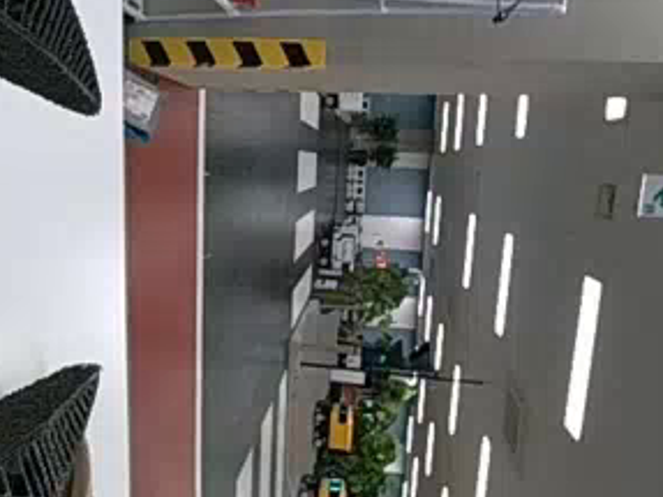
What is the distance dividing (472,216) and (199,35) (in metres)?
7.29

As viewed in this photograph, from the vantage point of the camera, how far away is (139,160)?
2256 mm

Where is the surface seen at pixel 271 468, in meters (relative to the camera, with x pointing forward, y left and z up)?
(5.722, 0.694, -2.511)

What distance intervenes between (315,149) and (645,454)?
6.06m

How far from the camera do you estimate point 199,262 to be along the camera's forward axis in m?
3.13

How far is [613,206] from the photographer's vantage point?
143.39 inches

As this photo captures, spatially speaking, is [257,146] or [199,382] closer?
[199,382]

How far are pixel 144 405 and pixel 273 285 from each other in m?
2.98

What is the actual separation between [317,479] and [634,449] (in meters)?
6.02

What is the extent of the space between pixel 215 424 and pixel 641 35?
3426 millimetres

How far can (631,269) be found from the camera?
336.1 cm

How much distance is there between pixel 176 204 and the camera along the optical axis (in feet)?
9.00

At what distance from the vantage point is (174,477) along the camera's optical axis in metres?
3.01

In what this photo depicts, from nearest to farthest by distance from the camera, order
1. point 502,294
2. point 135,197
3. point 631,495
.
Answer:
1. point 135,197
2. point 631,495
3. point 502,294

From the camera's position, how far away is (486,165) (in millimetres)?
7972

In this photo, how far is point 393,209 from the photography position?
12553mm

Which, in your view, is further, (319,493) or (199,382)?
(319,493)

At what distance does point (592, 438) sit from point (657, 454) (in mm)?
820

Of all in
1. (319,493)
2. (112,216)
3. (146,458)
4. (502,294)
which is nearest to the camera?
(112,216)

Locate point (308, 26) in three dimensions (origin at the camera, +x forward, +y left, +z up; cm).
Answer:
(184.3, 8.8, 82.8)

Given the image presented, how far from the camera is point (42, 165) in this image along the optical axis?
0.31 metres

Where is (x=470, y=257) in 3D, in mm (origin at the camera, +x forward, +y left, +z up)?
(8403, -2262, -148)
